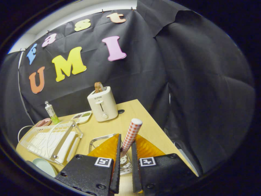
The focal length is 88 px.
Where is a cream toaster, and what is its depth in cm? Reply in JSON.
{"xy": [102, 106], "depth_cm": 41.0}
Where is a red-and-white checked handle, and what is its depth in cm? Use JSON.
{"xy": [132, 133], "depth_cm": 9.7}
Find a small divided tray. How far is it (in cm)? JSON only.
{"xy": [82, 117], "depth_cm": 54.5}
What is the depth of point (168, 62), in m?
0.618
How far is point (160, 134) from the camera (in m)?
0.255
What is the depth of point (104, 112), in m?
0.421
